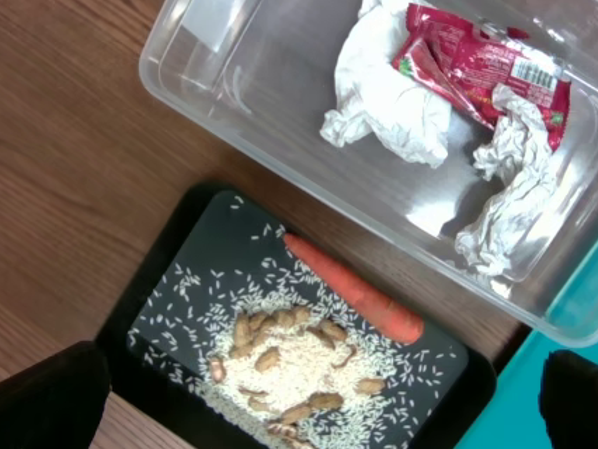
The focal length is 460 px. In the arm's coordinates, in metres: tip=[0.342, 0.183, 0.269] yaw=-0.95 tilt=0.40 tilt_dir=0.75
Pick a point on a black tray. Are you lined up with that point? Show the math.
Black tray: at (219, 228)
Where the gripper would land: (342, 229)
Error right in the picture: about -0.100 m
Error up in the picture: about 0.001 m
Picture right, in the arm's axes = (cos(yaw), sin(yaw)) = (cos(-0.95), sin(-0.95)) = (0.582, -0.813)
Picture up, in the arm's axes = (-sin(yaw), cos(yaw)) = (0.813, 0.582)
Move = error right * picture right + error up * picture up = -0.100 * (0.582, -0.813) + 0.001 * (0.813, 0.582) = (-0.057, 0.082) m
Target = tip + move = (0.342, 0.183) + (-0.057, 0.082) = (0.285, 0.265) m
Length of the move = sqrt((-0.057)^2 + 0.082^2) = 0.100 m
Lined up (within 0.02 m)? 0.100 >= 0.02, so no
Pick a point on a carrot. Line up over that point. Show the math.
Carrot: at (390, 317)
Where the gripper would land: (342, 229)
Error right in the picture: about 0.038 m
Error up in the picture: about -0.063 m
Picture right, in the arm's axes = (cos(yaw), sin(yaw)) = (cos(-0.95), sin(-0.95)) = (0.582, -0.813)
Picture up, in the arm's axes = (-sin(yaw), cos(yaw)) = (0.813, 0.582)
Move = error right * picture right + error up * picture up = 0.038 * (0.582, -0.813) + (-0.063) * (0.813, 0.582) = (-0.029, -0.068) m
Target = tip + move = (0.342, 0.183) + (-0.029, -0.068) = (0.313, 0.115) m
Length of the move = sqrt((-0.029)^2 + (-0.068)^2) = 0.074 m
Lined up already (within 0.02 m)? 0.074 >= 0.02, so no
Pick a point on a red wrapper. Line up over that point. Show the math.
Red wrapper: at (459, 59)
Where the gripper would land: (342, 229)
Error right in the picture: about 0.078 m
Error up in the picture: about 0.123 m
Picture right, in the arm's axes = (cos(yaw), sin(yaw)) = (cos(-0.95), sin(-0.95)) = (0.582, -0.813)
Picture up, in the arm's axes = (-sin(yaw), cos(yaw)) = (0.813, 0.582)
Move = error right * picture right + error up * picture up = 0.078 * (0.582, -0.813) + 0.123 * (0.813, 0.582) = (0.145, 0.008) m
Target = tip + move = (0.342, 0.183) + (0.145, 0.008) = (0.487, 0.191) m
Length of the move = sqrt(0.145^2 + 0.008^2) = 0.145 m
Lined up already (within 0.02 m)? 0.145 >= 0.02, so no
